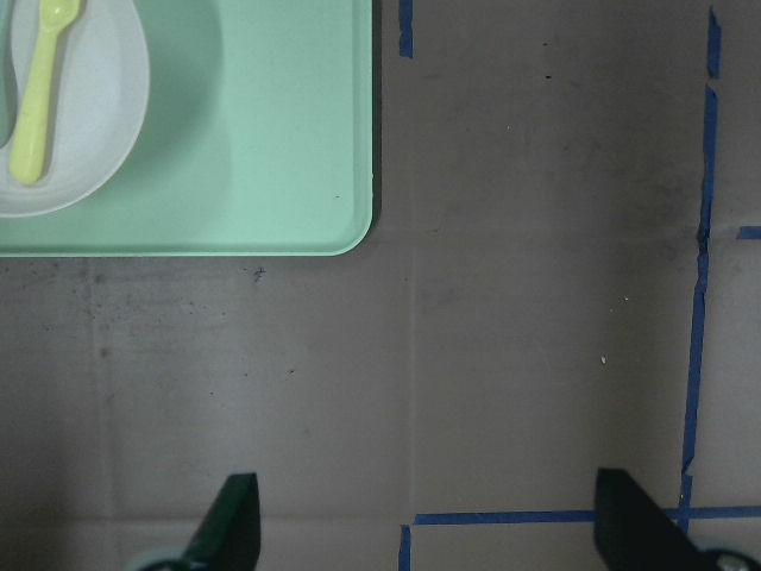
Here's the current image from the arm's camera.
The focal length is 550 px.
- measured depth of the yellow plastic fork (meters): 0.402
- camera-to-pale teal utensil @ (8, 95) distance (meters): 0.406
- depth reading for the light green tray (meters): 0.417
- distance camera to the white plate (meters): 0.409
